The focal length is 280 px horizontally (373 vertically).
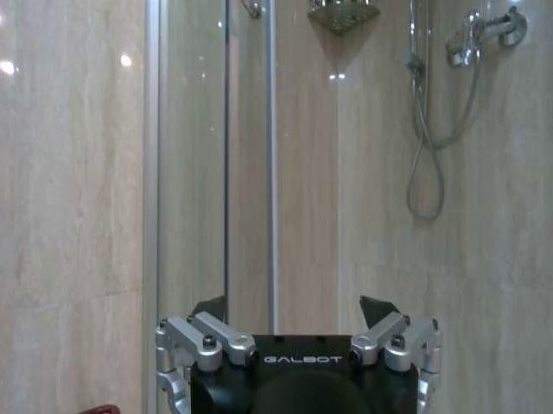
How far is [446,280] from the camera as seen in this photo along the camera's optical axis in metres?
0.990

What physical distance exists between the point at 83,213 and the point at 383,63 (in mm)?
1159

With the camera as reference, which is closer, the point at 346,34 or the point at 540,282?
the point at 540,282

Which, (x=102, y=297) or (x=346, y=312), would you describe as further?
(x=346, y=312)

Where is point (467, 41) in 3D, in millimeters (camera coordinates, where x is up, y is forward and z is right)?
(413, 903, 618)

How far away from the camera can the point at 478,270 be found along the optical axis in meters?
0.919

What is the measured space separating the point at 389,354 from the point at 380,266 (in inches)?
43.99

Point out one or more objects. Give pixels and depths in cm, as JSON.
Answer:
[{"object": "hose", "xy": [423, 165], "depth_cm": 105.6}]

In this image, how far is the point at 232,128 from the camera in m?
0.508

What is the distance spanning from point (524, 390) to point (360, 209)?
0.693 m

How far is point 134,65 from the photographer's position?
78.0 centimetres

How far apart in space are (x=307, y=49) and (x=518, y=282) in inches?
39.37

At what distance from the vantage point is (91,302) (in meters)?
0.707

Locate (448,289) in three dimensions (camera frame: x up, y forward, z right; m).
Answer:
(-0.207, 0.985, 0.605)

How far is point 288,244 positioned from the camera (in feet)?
3.781

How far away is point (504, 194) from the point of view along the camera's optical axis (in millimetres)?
871

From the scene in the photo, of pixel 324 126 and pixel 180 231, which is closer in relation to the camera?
pixel 180 231

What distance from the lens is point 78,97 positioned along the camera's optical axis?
696 millimetres
